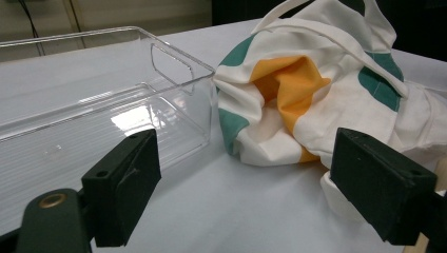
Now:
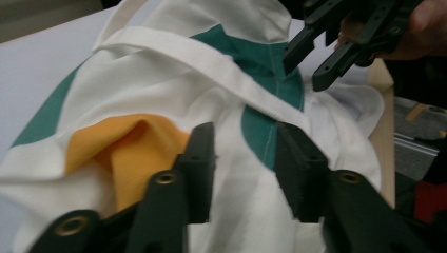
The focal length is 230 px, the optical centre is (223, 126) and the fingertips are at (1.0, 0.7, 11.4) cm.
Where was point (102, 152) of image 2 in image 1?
[271, 74]
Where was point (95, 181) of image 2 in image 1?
[259, 92]
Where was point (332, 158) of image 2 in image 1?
[422, 120]
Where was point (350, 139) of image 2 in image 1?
[440, 111]
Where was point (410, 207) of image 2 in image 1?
out of view
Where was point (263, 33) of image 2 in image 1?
[370, 43]
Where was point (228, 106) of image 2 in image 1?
[344, 73]
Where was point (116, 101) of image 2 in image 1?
[279, 52]
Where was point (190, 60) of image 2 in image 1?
[331, 35]
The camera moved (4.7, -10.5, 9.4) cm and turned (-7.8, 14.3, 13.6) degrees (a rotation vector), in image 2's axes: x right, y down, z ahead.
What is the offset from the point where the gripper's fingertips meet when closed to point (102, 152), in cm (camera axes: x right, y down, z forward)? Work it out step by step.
In image 1: (271, 74)
Lens distortion: small
Corrected for the turn = (271, 74) rotated by (7.8, -14.3, -13.6) degrees = (196, 38)
Shift in y = 38 − 152 = -114 px
Pixels from centre = 38 − 126 = -88 px
Depth = (focal length × move down − pixels from centre × move ahead) / shift = (230 × (-10.5) − (-88) × 9.4) / (-114) = (-2415 − (-827.2)) / (-114) = -1587.8 / (-114) = 13.9 cm
Right of the camera = (x − centre x) × depth / focal length = (102 − 223) × 13.9 / 230 = -7.3 cm
Down from the camera = (y − centre y) × depth / focal length = (152 − 126) × 13.9 / 230 = 1.6 cm
Offset = (right, down, depth) − fingertips = (-7.3, 1.6, 13.9) − (1.0, 0.7, 11.4) = (-8.3, 0.9, 2.5) cm
Between the fingers? no
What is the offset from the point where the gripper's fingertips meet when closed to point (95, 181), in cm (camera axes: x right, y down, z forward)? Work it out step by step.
In image 1: (259, 92)
Lens distortion: small
Corrected for the turn = (259, 92) rotated by (7.8, -14.3, -13.6) degrees = (189, 59)
Shift in y = 59 − 181 = -122 px
Pixels from centre = 59 − 126 = -67 px
Depth = (focal length × move down − pixels from centre × move ahead) / shift = (230 × (-10.5) − (-67) × 9.4) / (-122) = (-2415 − (-629.8)) / (-122) = -1785.2 / (-122) = 14.6 cm
Right of the camera = (x − centre x) × depth / focal length = (95 − 223) × 14.6 / 230 = -8.1 cm
Down from the camera = (y − centre y) × depth / focal length = (181 − 126) × 14.6 / 230 = 3.5 cm
Offset = (right, down, depth) − fingertips = (-8.1, 3.5, 14.6) − (1.0, 0.7, 11.4) = (-9.1, 2.8, 3.2) cm
Between the fingers? no
